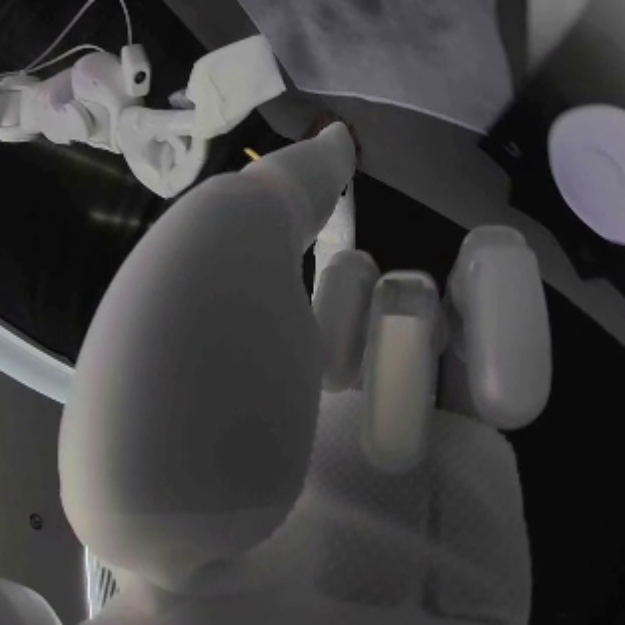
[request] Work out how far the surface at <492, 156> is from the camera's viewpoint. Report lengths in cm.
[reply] 16.7 cm
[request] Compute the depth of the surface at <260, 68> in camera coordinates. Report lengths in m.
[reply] 0.207 m
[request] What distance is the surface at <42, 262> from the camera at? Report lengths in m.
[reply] 0.856 m
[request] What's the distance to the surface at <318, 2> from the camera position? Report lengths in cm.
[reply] 17.1 cm
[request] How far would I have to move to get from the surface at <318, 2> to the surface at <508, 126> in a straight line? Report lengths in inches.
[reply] 7.0 in
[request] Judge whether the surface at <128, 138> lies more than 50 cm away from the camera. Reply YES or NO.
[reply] NO
